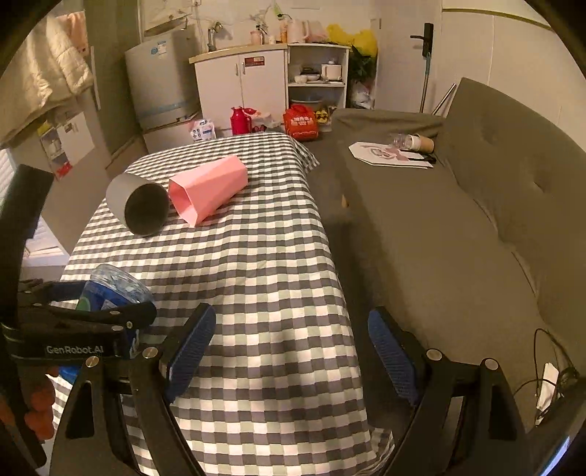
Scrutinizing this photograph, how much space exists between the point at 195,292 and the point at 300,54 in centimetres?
204.0

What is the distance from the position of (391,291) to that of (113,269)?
0.520 m

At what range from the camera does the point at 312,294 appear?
200 mm

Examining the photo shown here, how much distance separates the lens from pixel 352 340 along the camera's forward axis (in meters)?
0.177

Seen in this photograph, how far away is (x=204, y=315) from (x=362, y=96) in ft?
7.385

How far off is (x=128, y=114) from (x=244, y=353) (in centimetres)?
207.5

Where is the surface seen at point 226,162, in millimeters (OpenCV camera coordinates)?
(-86, -108, 269)

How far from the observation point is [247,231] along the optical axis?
0.833ft

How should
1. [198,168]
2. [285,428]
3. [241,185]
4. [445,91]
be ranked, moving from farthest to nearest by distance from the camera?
[445,91], [241,185], [198,168], [285,428]

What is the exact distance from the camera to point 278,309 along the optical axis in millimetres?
191

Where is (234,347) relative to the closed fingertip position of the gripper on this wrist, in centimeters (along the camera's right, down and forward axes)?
(-5.0, 4.8, 4.0)

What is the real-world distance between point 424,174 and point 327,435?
0.889 m

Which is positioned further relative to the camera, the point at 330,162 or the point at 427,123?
the point at 330,162

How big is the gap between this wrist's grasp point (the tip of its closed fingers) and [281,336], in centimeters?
6.0

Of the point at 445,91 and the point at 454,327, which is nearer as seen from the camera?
the point at 454,327

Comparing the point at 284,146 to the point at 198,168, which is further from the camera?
the point at 284,146

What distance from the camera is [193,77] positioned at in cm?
134.2

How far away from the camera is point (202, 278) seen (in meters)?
0.215

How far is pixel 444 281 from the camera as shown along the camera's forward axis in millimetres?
435

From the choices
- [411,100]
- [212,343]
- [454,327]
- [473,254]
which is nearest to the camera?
[212,343]

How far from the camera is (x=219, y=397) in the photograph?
0.139m

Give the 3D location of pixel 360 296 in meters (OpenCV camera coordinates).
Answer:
(0.240, 0.181, 0.773)

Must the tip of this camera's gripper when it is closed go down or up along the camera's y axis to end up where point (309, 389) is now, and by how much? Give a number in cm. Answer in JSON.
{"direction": "down", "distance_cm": 7.0}

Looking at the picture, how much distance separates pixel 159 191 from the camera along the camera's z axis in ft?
0.835

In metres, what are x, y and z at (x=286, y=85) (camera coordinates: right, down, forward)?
(-0.053, -1.249, 1.437)

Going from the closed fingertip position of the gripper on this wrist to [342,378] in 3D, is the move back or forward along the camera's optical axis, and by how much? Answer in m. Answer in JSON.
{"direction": "forward", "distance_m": 0.020}

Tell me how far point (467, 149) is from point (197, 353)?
101.1cm
